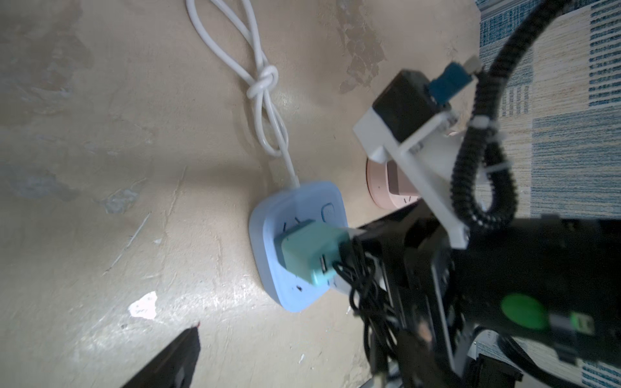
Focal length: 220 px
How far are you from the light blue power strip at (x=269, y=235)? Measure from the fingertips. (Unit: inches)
Around 3.5 inches to the light blue power strip at (x=269, y=235).
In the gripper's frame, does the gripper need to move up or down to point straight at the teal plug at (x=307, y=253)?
To aim directly at the teal plug at (x=307, y=253), the end effector must shift, in its own frame, down.
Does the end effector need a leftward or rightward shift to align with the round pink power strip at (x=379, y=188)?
Right.
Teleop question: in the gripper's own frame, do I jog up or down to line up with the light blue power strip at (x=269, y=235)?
In the gripper's own frame, the vertical direction toward the light blue power strip at (x=269, y=235) is down.
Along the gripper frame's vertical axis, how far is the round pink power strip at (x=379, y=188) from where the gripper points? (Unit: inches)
In gripper coordinates, the vertical correction needed to align with the round pink power strip at (x=379, y=188) is 1.8 inches down.
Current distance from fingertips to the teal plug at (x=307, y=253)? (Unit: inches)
About 2.4 inches from the teal plug at (x=307, y=253).
